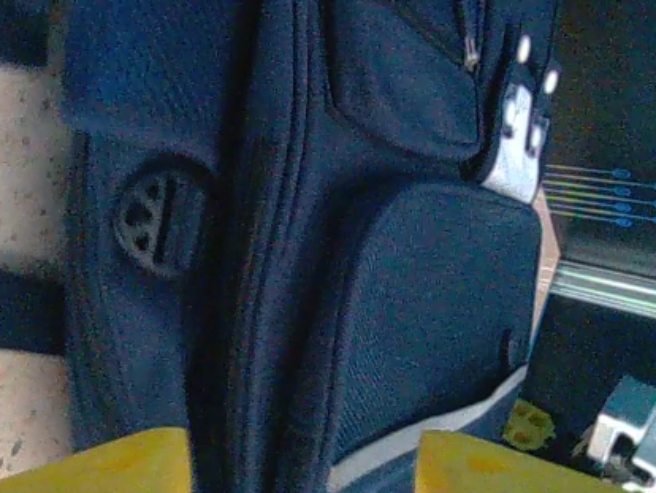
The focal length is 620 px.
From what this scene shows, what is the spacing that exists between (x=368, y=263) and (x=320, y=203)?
27 mm

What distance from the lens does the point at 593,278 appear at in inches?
35.15

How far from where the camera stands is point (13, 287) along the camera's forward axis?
7.79 inches

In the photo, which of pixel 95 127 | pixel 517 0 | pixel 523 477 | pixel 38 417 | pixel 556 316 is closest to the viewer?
pixel 523 477

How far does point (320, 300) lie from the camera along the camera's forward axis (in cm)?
20.5

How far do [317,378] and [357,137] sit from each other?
0.273ft

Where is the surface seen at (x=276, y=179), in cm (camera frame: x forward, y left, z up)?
(18.4, 1.6, 2.0)

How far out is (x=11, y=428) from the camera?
208 millimetres

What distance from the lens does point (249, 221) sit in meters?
0.186

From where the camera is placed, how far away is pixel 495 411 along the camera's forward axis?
334 mm

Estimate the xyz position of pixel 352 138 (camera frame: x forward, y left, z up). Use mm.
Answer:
(214, -8, 37)

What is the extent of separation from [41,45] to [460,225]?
0.179 meters

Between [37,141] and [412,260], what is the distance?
0.463 ft

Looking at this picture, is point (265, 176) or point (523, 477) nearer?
point (523, 477)

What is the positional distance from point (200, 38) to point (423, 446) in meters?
0.129

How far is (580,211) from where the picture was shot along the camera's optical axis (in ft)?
2.506

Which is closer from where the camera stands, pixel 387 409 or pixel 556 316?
pixel 387 409

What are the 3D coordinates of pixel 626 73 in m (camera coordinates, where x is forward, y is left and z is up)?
(0.520, -0.247, 0.143)

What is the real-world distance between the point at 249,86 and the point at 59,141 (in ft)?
0.228

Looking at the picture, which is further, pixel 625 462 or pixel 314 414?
pixel 625 462

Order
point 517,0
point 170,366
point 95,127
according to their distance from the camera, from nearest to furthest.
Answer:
point 95,127 → point 170,366 → point 517,0

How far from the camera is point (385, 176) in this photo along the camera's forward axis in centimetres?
23.3

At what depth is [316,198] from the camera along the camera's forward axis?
0.659 feet
